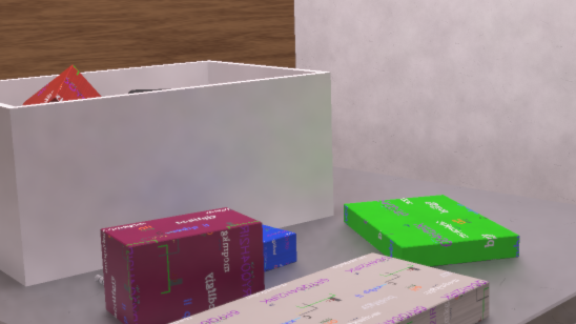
Prompt: Estimate how far from the lens the surface at column 206, row 103 is. Answer in inches. No need to be exact. Tell me briefly.
Response: Roughly 38 in from the viewpoint.

Prompt: Estimate how far from the lens the surface at column 501, row 229 is. Answer in inches. No need to be exact. Tell me briefly.
Response: Roughly 36 in from the viewpoint.

Prompt: Estimate how far from the lens the surface at column 211, row 173 is. Answer in inches. No need to be exact. Tell me briefly.
Response: Roughly 38 in from the viewpoint.

Prompt: Estimate how far from the lens the surface at column 90, row 78 is. Answer in inches. No need to be exact. Tell me briefly.
Response: Roughly 45 in from the viewpoint.

Prompt: Estimate how far from the lens the surface at column 137, row 227 is. Answer in inches. No need to be exact. Tell me briefly.
Response: Roughly 31 in from the viewpoint.

Prompt: Estimate how far from the lens the surface at column 208, row 188 is. Answer in inches. No need to be exact. Tell me briefly.
Response: Roughly 38 in from the viewpoint.

